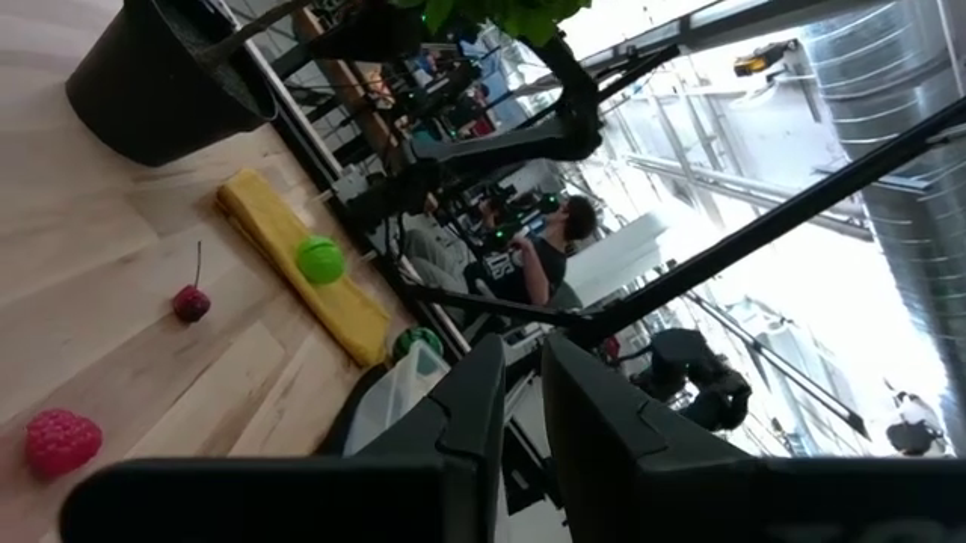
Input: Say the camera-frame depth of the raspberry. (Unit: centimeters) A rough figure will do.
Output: 20 cm
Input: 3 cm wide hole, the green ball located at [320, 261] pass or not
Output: no
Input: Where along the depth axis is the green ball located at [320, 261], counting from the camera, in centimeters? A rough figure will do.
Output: 50 cm
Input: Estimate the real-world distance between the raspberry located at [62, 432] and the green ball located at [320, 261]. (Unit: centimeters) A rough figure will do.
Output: 31 cm
